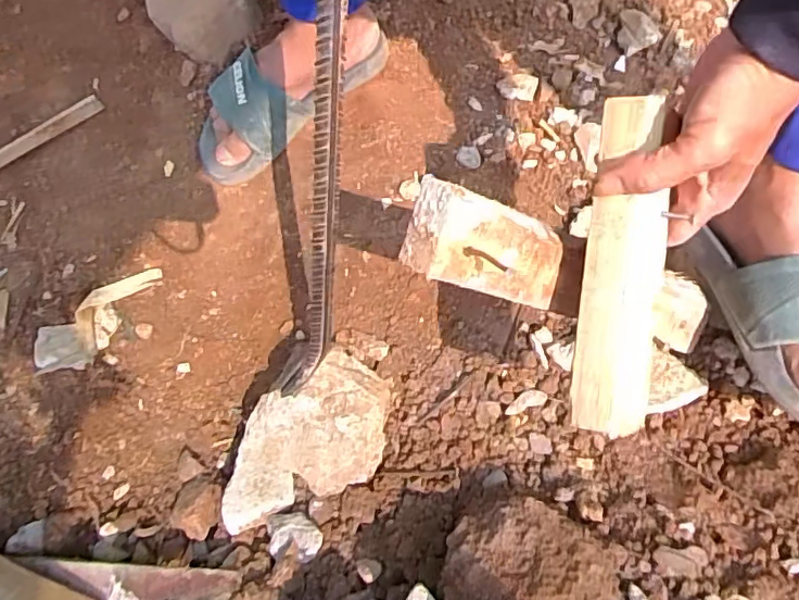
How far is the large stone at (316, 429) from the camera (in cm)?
57.4
